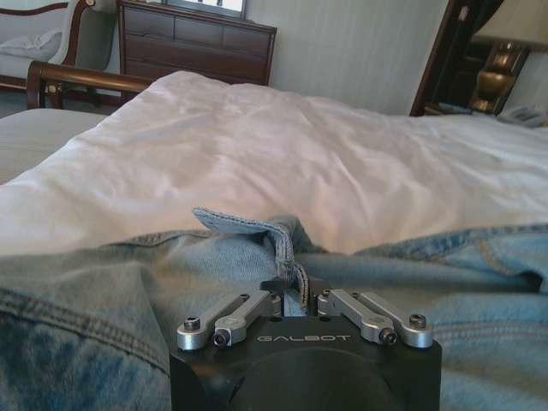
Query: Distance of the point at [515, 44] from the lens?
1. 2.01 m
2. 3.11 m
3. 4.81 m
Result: 1
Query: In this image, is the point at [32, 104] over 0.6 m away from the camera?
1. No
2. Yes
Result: 2
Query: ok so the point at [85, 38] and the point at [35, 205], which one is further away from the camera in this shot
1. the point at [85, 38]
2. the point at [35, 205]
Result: 1
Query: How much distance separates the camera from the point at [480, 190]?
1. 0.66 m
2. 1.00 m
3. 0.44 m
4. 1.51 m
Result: 1
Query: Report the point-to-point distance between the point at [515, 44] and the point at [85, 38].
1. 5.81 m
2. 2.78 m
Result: 2
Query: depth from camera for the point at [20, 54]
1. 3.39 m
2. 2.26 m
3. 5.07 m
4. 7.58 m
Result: 2
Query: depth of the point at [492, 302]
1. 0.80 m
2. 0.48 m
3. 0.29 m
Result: 3
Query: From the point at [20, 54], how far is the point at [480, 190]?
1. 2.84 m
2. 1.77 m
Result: 1
